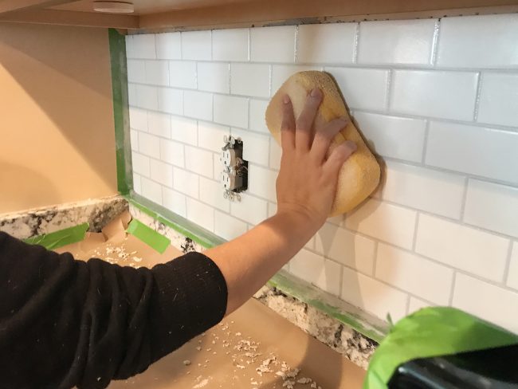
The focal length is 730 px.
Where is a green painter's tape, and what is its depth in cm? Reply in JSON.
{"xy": [121, 110], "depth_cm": 142.0}
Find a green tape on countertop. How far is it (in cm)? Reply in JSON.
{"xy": [60, 237], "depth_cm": 137.2}
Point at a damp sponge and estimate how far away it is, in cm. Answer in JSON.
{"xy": [327, 111], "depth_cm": 89.5}
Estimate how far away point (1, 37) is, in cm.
124.0
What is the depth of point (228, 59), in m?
1.088
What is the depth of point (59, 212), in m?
1.366
